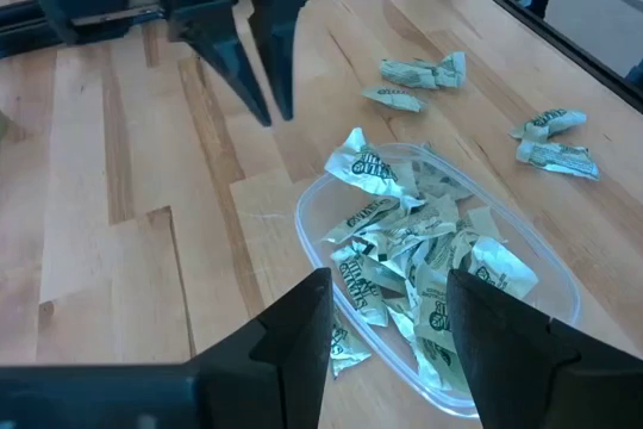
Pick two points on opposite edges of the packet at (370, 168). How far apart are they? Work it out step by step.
Real size ≈ 5.5 cm
Edges: (340, 147), (421, 203)
Size in pixels = √((421 - 340)² + (203 - 147)²) = 98 px
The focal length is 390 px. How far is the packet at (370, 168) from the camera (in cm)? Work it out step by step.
Distance = focal length × real size / size in pixels = 390 × 5.5 / 98 = 21.9 cm
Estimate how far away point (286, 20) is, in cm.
22.7
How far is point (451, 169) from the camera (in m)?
0.274
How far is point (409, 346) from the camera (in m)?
0.207
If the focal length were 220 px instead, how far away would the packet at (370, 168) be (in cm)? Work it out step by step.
Distance = focal length × real size / size in pixels = 220 × 5.5 / 98 = 12.3 cm
